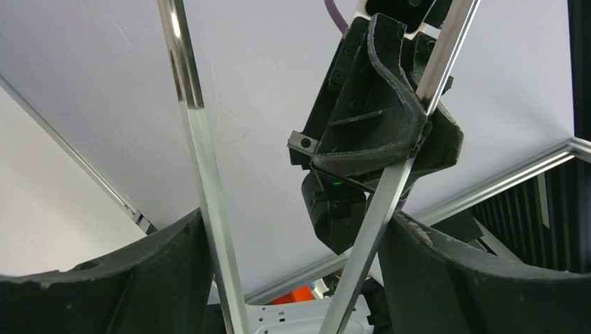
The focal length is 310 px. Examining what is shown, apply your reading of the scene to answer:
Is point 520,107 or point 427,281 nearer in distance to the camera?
point 427,281

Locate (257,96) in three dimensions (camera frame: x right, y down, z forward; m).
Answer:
(-0.073, -0.137, 0.591)

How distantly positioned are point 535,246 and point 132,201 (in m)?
3.214

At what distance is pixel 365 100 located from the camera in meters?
0.180

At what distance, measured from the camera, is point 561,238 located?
88.31 inches

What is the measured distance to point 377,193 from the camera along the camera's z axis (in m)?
0.125

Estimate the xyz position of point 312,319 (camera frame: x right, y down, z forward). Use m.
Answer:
(0.023, 0.216, 0.429)

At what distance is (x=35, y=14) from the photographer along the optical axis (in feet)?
1.608

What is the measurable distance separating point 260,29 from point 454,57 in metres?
0.487

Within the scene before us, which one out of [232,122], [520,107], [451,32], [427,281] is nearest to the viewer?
[427,281]

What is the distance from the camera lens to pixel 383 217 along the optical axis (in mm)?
119

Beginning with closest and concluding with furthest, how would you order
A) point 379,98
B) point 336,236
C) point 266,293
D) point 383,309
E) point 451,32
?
point 451,32, point 379,98, point 336,236, point 383,309, point 266,293

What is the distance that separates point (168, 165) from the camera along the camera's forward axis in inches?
24.79

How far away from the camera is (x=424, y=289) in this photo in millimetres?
86

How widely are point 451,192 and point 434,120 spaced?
73.1 centimetres

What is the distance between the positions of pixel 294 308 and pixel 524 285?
0.437 meters

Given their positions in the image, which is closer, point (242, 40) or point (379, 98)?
point (379, 98)

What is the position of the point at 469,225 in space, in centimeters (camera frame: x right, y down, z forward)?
(50.8, 17.0, 87.6)

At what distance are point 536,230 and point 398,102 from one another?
3131 mm

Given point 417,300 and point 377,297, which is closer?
point 417,300

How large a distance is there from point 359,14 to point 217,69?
39.7cm

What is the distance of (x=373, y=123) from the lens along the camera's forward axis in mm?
149

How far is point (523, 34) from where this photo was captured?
59.7 centimetres
